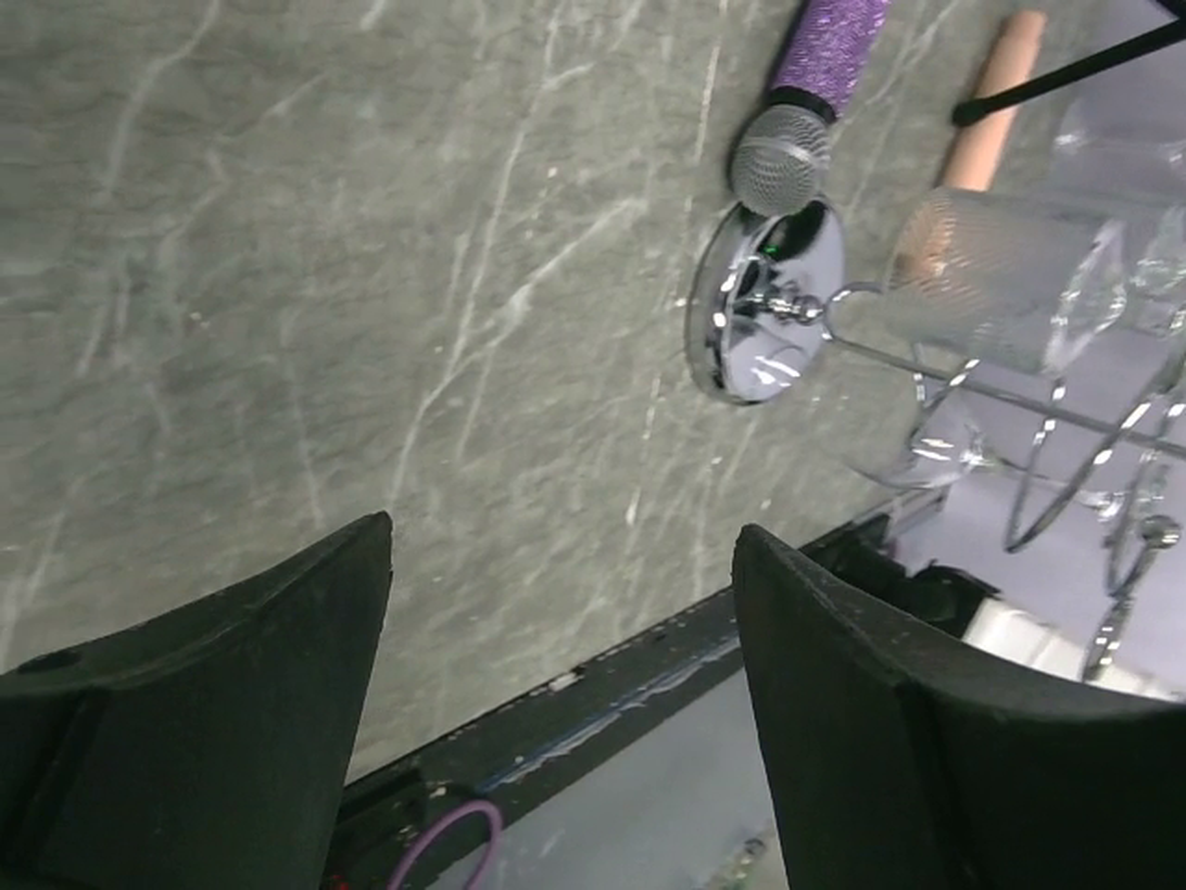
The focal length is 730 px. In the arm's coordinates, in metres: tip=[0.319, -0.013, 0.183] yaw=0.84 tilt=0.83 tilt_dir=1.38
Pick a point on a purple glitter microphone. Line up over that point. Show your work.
Purple glitter microphone: pixel (781, 158)
Going straight down, the gripper lands at: (247, 329)
Gap right in the image ≈ 0.269 m
Gap up in the image ≈ 0.043 m
Image right, in the arm's axes = (cos(yaw), sin(yaw)) = (cos(0.84), sin(0.84)) = (0.667, 0.745)
Image up, in the arm's axes = (-sin(yaw), cos(yaw)) = (-0.745, 0.667)
Move = gap right * image right + gap up * image up = 0.269 * (0.667, 0.745) + 0.043 * (-0.745, 0.667) = (0.147, 0.229) m
Goal = tip + move = (0.319, -0.013) + (0.147, 0.229) = (0.466, 0.216) m
Length of the move = sqrt(0.147^2 + 0.229^2) = 0.272 m
Lined up already (within 0.02 m)? 0.272 >= 0.02, so no
